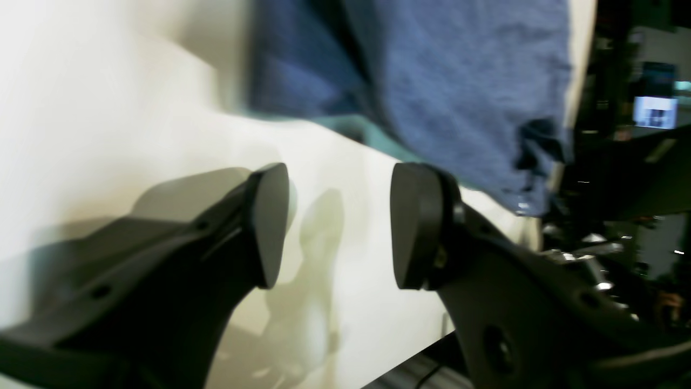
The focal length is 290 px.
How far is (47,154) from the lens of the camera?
8.4cm

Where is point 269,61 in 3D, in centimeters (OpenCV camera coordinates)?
(-3.5, -5.9, 12.6)

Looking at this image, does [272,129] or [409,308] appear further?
[409,308]

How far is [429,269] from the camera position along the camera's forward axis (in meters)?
0.091

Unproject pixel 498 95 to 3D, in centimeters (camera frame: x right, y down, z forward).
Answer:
(15.2, -10.5, 30.2)

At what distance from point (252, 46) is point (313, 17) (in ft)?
0.112

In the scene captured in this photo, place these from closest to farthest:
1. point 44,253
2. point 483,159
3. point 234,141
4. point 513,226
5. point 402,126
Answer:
point 44,253 → point 234,141 → point 402,126 → point 483,159 → point 513,226

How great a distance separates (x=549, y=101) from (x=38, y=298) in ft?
1.818

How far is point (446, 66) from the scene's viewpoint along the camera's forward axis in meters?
0.224

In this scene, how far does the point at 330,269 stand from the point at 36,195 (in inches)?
4.99

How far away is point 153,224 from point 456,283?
0.105 m

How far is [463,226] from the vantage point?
0.081m

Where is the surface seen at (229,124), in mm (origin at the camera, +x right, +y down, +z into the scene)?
(-50, -30, 120)

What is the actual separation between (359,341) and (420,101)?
0.560 ft

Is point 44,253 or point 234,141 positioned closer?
point 44,253

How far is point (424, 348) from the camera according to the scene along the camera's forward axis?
27.5cm

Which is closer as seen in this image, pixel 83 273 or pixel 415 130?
pixel 83 273

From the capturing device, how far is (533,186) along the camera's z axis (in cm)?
40.1

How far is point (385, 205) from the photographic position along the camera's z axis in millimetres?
201

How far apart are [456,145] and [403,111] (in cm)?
8.2

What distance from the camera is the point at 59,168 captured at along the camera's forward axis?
3.41 inches

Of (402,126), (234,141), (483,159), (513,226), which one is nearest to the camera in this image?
(234,141)

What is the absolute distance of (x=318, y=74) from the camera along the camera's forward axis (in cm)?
14.3
